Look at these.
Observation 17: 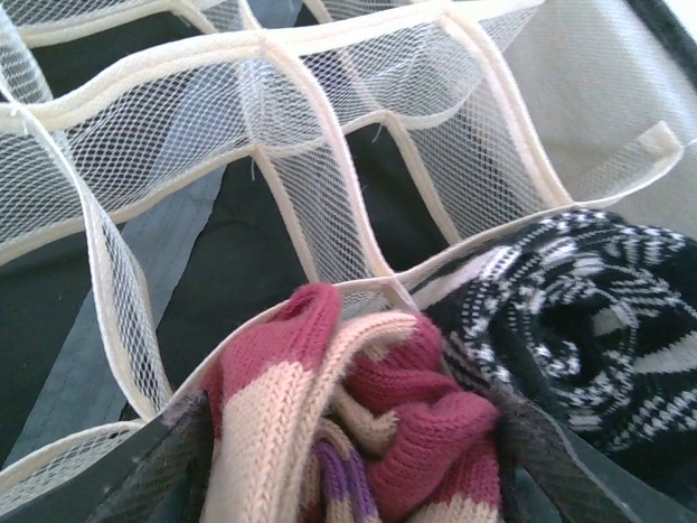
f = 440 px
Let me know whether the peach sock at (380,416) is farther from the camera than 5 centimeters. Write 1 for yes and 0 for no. 1
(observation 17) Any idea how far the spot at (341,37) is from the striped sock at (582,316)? Around 11.4 centimeters
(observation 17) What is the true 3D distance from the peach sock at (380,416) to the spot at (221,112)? Around 12.4 centimeters
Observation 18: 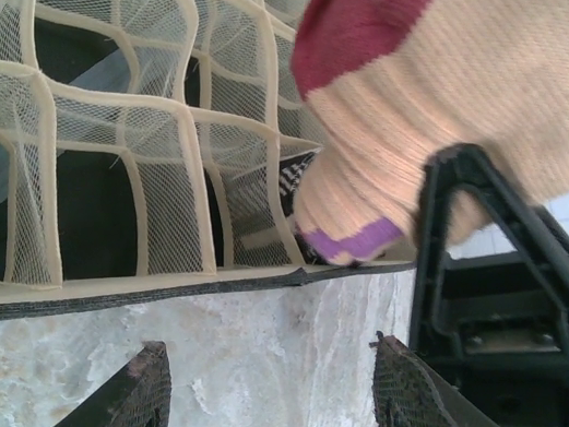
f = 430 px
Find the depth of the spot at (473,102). Around 12.2 centimeters
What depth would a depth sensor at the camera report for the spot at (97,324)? Around 23.1 centimeters
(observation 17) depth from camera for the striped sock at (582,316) Around 13.2 centimeters
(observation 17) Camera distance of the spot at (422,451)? Around 7.8 centimeters
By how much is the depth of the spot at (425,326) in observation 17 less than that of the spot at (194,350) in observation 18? 18.4 centimeters
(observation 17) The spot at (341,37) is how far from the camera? Around 13.8 centimeters
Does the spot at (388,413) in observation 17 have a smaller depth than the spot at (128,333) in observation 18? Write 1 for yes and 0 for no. 1
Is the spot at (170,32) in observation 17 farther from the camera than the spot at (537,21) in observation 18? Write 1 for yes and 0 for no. 1
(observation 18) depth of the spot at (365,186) Around 15.0 centimeters
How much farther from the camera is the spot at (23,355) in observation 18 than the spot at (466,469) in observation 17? 12.0 centimeters
